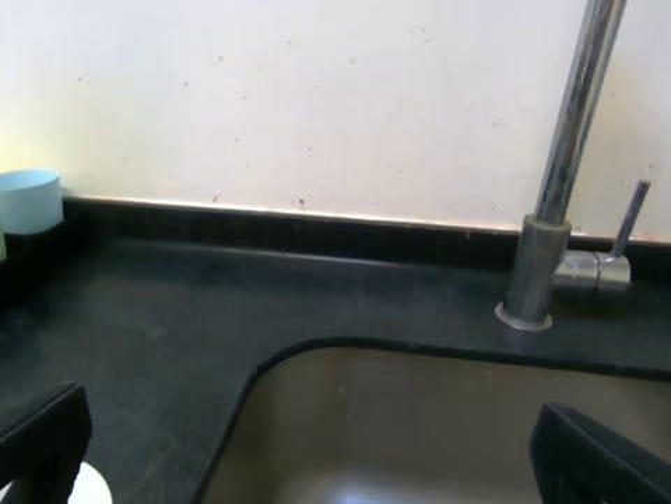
1. What depth would a depth sensor at the camera report for point column 508, row 63? Tell me briefly.
About 16.5 inches from the camera.
2. What's the length of the vector from point column 471, row 270 to point column 552, row 480? Tell me briefly.
roughly 16.1 inches
3. Let me know the depth of point column 471, row 270. Tell me briefly.
The depth is 19.3 inches.
4. At what distance from the camera does point column 552, row 480 appear? Tell me briefly.
3.7 inches.
5. Is point column 519, row 255 less than 33 inches from the camera? (yes/no)
Yes.
